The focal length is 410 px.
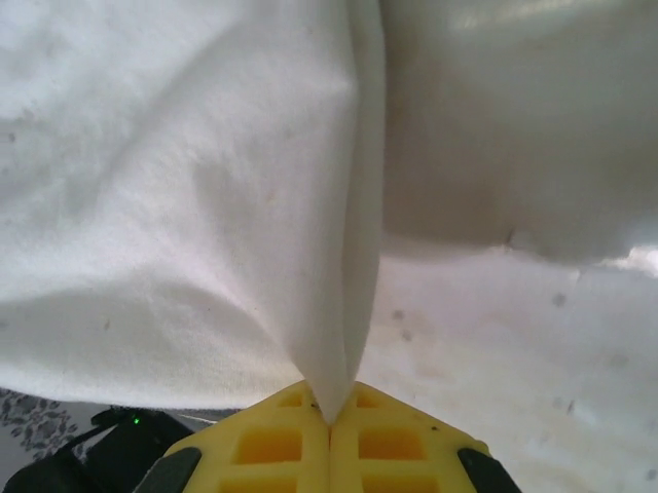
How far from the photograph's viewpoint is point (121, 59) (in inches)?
4.97

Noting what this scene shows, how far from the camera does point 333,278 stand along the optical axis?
3.65 inches

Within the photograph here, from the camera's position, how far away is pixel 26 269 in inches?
5.99

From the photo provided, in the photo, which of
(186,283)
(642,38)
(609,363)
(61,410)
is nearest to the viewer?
(642,38)

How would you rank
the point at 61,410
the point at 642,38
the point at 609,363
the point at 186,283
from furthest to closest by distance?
1. the point at 61,410
2. the point at 186,283
3. the point at 609,363
4. the point at 642,38

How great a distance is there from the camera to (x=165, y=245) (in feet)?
0.435

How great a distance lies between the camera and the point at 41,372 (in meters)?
0.142

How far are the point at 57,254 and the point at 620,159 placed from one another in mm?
174

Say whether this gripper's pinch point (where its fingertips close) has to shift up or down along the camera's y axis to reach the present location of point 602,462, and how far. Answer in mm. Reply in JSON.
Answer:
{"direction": "down", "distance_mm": 27}

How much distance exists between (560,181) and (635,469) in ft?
0.289

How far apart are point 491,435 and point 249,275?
10.1 centimetres

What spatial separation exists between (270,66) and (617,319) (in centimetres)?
10.2

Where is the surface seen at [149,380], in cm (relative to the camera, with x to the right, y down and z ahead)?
(-5.9, 4.3, 13.3)

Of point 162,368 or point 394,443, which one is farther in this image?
point 162,368

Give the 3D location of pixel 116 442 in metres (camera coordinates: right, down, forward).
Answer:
(-0.211, 0.190, 0.398)

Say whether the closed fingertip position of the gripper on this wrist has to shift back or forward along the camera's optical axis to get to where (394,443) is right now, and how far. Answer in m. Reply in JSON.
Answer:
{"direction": "back", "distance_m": 0.022}

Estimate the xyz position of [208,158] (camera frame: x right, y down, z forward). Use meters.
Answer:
(-0.035, -0.027, 0.118)

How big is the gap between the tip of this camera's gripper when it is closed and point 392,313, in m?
0.050

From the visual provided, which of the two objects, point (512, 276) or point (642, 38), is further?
point (512, 276)

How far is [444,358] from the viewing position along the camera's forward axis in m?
0.133

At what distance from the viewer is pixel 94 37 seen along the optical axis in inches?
5.06

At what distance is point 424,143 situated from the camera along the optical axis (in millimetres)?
99

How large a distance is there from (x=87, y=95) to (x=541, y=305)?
158mm

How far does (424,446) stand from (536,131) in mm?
65

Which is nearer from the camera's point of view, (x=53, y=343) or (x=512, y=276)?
(x=512, y=276)

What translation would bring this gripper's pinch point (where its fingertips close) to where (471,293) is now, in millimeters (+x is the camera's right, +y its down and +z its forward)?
(39, -23, 20)

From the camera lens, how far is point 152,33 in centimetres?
11.7
